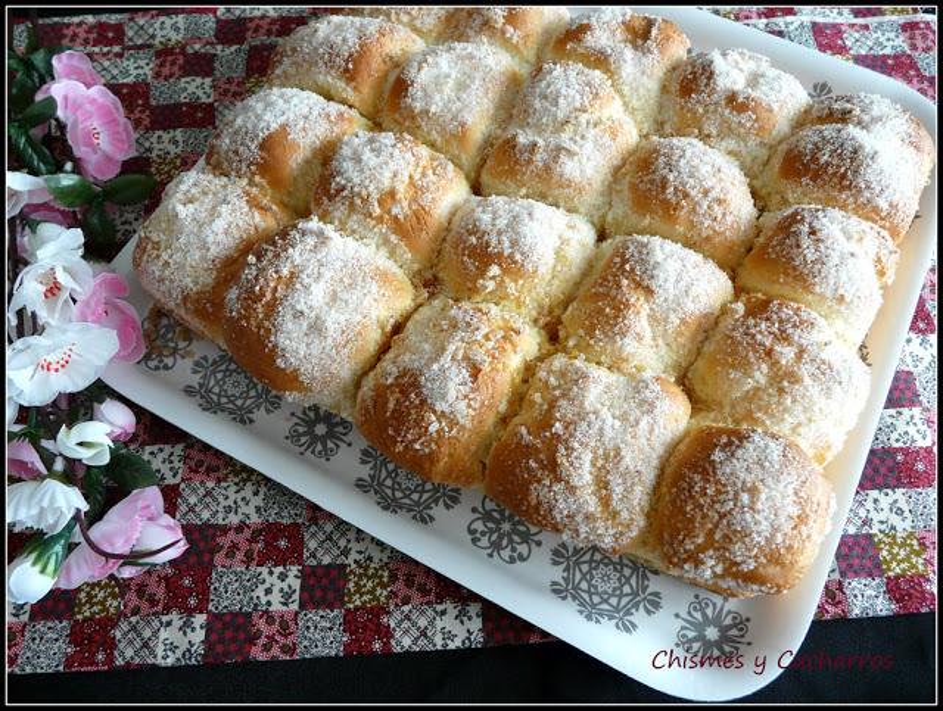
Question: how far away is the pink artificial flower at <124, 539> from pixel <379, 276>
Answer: 15.1 cm

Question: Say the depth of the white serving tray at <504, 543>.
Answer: 51.8 cm

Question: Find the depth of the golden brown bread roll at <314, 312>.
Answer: 50.0 cm

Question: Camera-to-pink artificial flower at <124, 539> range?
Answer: 51.7 cm

